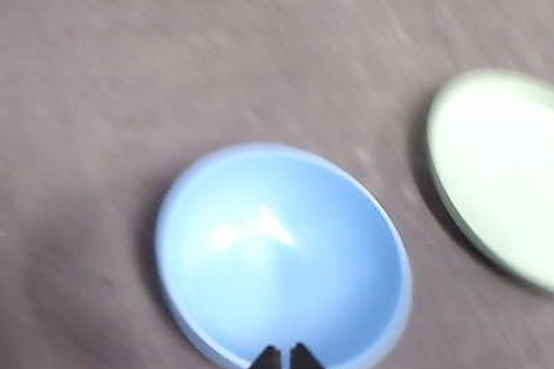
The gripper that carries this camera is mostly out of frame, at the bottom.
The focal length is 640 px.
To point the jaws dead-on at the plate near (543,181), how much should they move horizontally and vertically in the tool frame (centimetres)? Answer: right 20.2, down 8.4
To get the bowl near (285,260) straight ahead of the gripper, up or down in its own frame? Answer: down
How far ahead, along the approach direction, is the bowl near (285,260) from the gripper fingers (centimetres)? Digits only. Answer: 24.0
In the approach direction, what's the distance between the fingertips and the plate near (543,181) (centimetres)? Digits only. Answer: 37.8
